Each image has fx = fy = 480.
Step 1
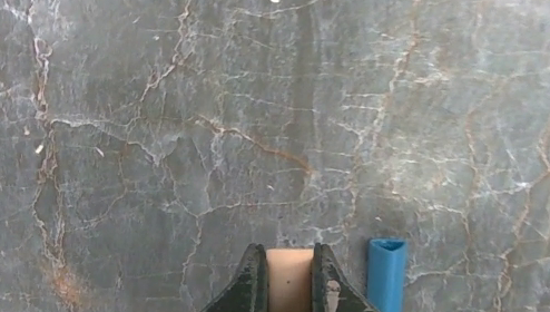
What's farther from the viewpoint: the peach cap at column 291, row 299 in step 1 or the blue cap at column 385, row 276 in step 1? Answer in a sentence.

The blue cap is further.

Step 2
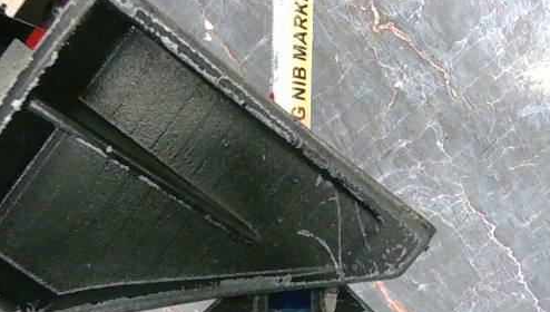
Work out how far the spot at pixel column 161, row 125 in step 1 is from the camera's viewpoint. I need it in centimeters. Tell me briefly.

16.7 cm, roughly.

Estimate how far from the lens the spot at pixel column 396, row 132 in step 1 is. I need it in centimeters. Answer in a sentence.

The depth is 15.9 cm.

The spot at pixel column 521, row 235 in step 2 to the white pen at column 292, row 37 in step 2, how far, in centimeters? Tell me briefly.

~22.6 cm

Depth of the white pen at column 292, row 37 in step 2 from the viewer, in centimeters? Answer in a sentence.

The depth is 12.8 cm.

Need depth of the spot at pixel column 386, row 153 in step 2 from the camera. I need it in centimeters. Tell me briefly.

About 29.4 cm from the camera.

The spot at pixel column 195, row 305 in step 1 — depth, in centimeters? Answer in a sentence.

I'd estimate 17.8 cm.

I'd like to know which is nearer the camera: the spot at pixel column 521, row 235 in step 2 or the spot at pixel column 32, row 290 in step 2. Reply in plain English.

The spot at pixel column 32, row 290 in step 2, I think.

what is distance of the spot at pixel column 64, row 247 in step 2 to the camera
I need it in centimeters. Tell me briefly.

Roughly 9.8 cm.

